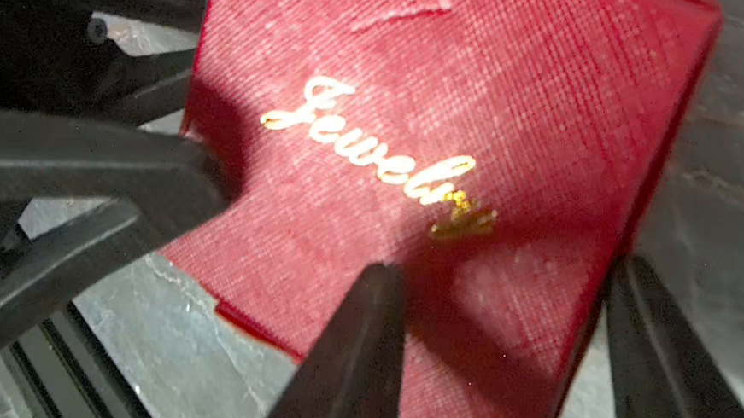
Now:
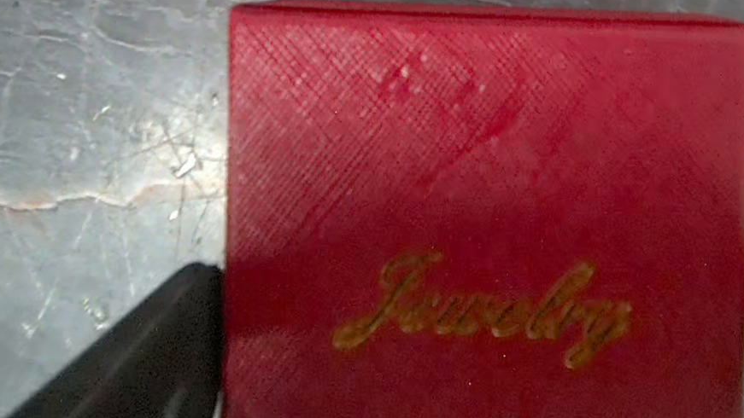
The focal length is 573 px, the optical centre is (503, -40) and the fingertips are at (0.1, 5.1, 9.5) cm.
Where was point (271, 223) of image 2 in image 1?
[238, 4]
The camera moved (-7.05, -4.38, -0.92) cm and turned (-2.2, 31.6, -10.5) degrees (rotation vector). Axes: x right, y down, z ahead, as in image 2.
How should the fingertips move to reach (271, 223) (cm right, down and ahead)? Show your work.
Match in image 1: (238, 4)
Lens distortion: small
Corrected for the turn = (238, 4) rotated by (2.2, -31.6, 10.5) degrees = (-362, -120)
Shift in x = -362 − 271 = -633 px
Pixels from centre = -362 − 503 = -865 px
Depth = (focal length × move right − pixels from centre × move ahead) / shift = (573 × (-7.05) − (-865) × (-0.92)) / (-633) = (-4039.65 − 795.8) / (-633) = -4835.45 / (-633) = 7.6 cm
Right of the camera ≈ -3.1 cm
Down from the camera ≈ 3.3 cm
From the fingertips = (right, down, depth) − fingertips = (-3.1, 3.3, 7.6) − (0.1, 5.1, 9.5) = (-3.2, -1.8, -1.9) cm
If I closed now, would that point be between the fingertips? no
